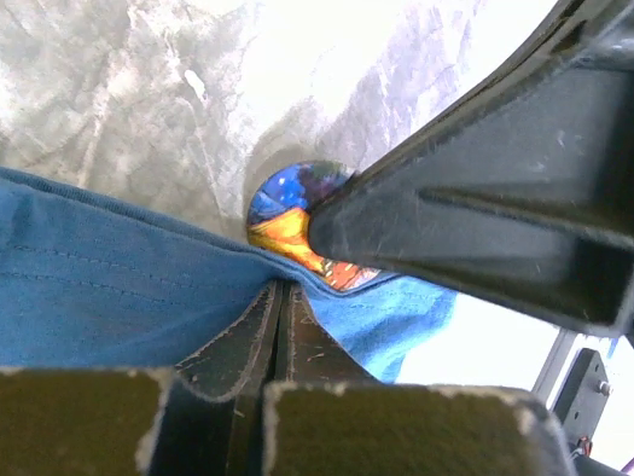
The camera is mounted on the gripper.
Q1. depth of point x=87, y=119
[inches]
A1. 4.3 inches

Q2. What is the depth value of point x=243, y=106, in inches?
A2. 5.4 inches

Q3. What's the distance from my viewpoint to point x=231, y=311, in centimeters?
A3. 13.6 centimeters

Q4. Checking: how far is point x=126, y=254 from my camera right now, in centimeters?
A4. 11.5 centimeters

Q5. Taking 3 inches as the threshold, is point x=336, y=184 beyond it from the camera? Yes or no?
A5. yes

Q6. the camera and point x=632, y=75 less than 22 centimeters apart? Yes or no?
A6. yes

